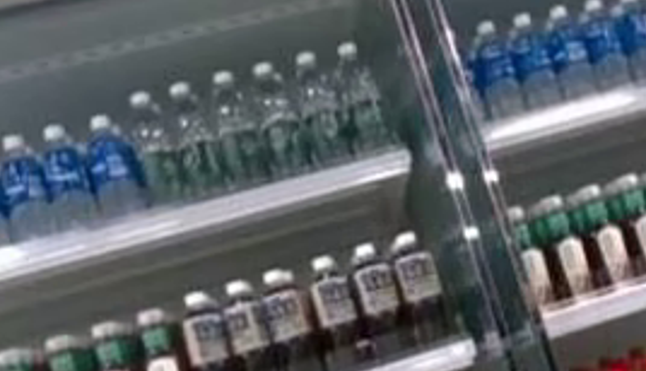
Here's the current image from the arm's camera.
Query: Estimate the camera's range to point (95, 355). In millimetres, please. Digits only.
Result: 1250
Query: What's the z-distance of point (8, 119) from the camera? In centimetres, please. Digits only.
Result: 151.2
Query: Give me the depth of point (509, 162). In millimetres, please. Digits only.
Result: 1499
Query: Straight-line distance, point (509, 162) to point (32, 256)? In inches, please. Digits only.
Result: 33.3
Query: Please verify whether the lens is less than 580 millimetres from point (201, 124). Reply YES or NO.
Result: NO
